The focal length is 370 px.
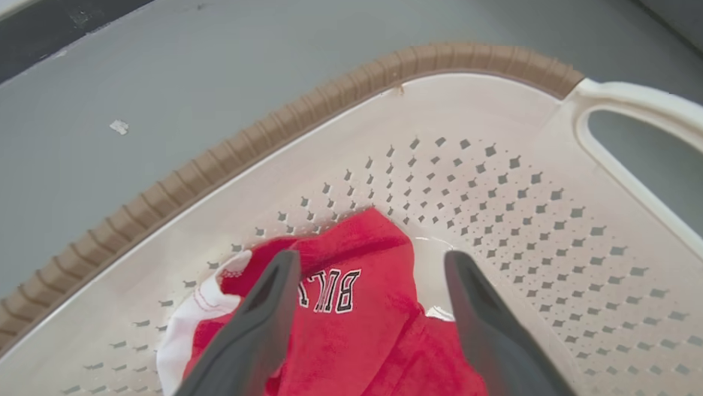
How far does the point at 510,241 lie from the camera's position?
0.18 metres

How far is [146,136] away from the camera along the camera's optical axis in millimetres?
322

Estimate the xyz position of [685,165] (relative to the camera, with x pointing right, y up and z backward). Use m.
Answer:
(0.273, 0.027, -0.277)

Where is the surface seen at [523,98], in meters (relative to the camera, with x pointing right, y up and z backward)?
(0.064, 0.037, -0.135)

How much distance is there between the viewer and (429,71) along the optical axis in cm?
14.4

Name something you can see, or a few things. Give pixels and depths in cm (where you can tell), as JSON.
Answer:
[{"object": "cream basket", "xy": [577, 197], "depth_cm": 13.9}, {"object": "red shirt", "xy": [381, 370]}]

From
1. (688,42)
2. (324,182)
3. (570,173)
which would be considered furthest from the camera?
(688,42)

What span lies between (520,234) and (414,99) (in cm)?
8.2

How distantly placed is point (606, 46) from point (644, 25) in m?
0.03

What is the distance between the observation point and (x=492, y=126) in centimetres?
15.1

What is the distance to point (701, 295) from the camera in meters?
0.12

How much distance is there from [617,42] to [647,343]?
0.31 meters

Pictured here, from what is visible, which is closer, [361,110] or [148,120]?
[361,110]

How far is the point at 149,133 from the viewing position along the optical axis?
323 mm

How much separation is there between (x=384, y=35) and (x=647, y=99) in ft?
1.00

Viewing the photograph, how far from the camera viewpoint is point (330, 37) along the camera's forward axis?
36.8cm

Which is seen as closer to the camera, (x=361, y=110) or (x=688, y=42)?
(x=361, y=110)

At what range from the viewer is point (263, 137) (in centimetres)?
14.7
